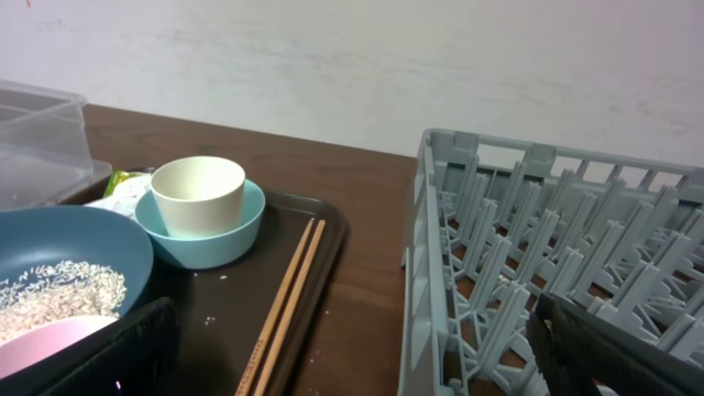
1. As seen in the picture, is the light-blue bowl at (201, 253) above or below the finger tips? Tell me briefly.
The light-blue bowl at (201, 253) appears above the finger tips in the picture.
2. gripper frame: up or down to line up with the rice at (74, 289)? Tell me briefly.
It's down in the gripper's frame.
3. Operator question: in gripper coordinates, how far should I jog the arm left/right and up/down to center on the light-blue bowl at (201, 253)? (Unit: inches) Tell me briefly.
Shift 5.0 in to the left and 3.9 in down.
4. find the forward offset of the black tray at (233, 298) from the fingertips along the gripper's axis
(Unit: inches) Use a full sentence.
To be level with the black tray at (233, 298), the gripper must still advance 6.7 in.
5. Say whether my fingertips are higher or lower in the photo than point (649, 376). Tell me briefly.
The fingertips are higher in the photo.
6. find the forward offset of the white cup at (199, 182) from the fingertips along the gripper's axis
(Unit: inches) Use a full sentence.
To be level with the white cup at (199, 182), the gripper must still advance 9.2 in.
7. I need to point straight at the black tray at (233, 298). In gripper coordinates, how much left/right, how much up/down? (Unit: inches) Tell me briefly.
Move 3.9 in to the left and 5.4 in down.
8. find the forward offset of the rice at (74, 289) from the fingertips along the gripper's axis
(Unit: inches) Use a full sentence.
To be level with the rice at (74, 289), the gripper must still advance 6.2 in.
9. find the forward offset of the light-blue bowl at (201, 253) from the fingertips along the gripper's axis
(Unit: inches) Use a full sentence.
To be level with the light-blue bowl at (201, 253), the gripper must still advance 7.2 in.
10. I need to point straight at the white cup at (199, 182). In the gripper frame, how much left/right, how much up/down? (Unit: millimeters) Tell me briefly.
Go 140 mm to the left and 54 mm down.
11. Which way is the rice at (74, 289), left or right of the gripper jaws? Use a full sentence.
In the photo, the rice at (74, 289) is found to the left of the gripper.
